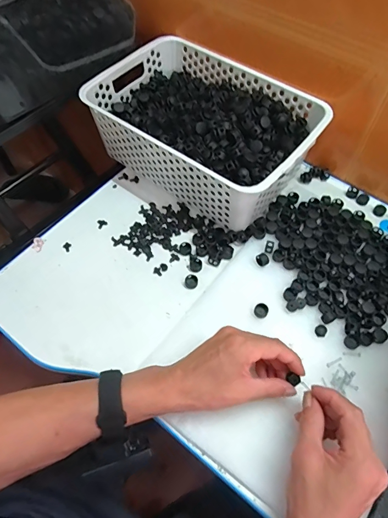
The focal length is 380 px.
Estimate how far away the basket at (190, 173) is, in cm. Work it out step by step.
Endpoints: (105, 69), (288, 183)
Actual size ≈ 32.3 cm
Size in the image = √((288 − 105)² + (183 − 69)²) = 216 px
Depth = focal length × actual size / size in the image = 380 × 32.3 / 216 = 56.8 cm
